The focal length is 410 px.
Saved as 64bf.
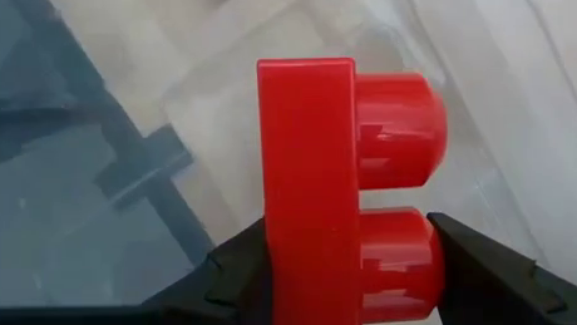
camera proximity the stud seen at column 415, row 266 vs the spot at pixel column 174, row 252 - the stud seen at column 415, row 266
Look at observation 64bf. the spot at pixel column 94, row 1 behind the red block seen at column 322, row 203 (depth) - 14.5 centimetres
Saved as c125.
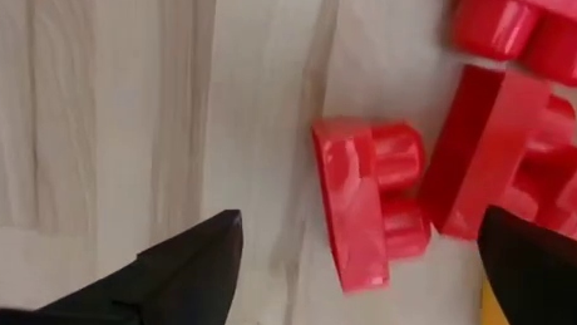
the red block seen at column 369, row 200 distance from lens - 14.8 centimetres
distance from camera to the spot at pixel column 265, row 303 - 20.3 centimetres
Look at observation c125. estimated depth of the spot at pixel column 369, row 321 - 20.3 centimetres
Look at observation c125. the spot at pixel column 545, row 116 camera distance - 13.7 centimetres
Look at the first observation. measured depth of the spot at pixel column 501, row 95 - 19.1 centimetres
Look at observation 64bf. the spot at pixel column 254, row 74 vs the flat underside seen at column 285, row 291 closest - the flat underside seen at column 285, row 291
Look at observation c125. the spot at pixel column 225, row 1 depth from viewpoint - 16.2 centimetres
